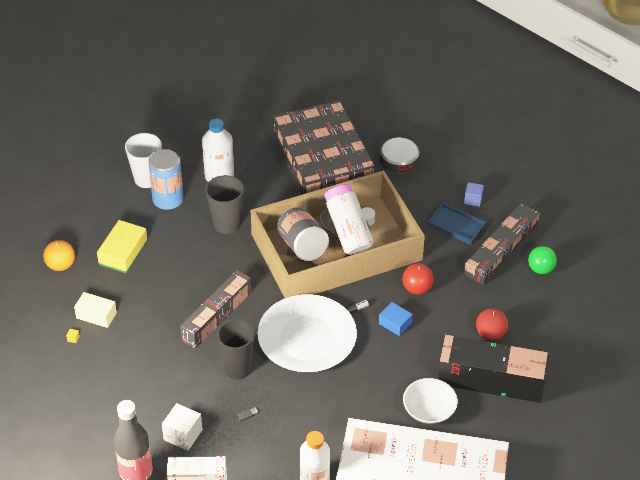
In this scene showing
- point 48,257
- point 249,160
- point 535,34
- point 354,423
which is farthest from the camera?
point 535,34

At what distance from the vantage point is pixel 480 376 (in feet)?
9.23

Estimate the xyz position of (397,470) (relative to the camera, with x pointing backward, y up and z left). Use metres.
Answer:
(-2.669, -0.412, -0.139)

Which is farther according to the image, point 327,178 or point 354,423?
point 327,178

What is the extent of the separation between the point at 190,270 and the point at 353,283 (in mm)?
334

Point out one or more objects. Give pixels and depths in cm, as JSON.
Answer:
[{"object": "jar", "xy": [348, 219], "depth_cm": 297.9}, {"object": "bottle", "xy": [132, 445], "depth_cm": 258.1}]

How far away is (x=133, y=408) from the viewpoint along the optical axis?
2537 millimetres

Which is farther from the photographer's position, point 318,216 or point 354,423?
point 318,216

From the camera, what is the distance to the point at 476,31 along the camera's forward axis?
3.56 metres

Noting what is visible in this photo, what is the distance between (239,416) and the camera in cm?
280.0

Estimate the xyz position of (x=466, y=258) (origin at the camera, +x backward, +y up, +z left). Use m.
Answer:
(-3.077, -0.038, -0.302)

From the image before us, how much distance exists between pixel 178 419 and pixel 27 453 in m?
0.29

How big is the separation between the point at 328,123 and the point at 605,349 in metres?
0.79

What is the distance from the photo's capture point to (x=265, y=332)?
2923mm

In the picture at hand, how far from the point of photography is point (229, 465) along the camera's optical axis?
273.5 cm

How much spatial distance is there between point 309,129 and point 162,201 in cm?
36.1

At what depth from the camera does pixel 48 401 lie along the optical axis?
282.9cm

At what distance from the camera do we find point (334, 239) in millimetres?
3078
